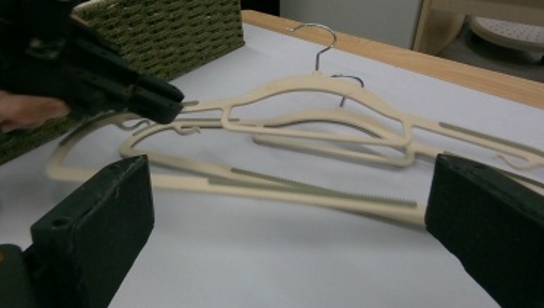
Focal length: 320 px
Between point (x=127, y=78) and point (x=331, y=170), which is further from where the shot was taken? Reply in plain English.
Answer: Point (x=331, y=170) is the farther one.
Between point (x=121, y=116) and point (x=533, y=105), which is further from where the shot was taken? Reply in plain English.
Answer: Point (x=533, y=105) is the farther one.
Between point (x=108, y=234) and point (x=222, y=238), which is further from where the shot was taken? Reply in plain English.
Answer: Point (x=222, y=238) is the farther one.
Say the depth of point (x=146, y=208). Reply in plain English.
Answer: Estimated at 0.089 m.
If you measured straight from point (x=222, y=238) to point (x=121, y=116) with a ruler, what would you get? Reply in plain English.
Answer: My estimate is 0.140 m.
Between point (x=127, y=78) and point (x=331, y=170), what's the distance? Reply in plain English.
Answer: Straight line: 0.190 m.
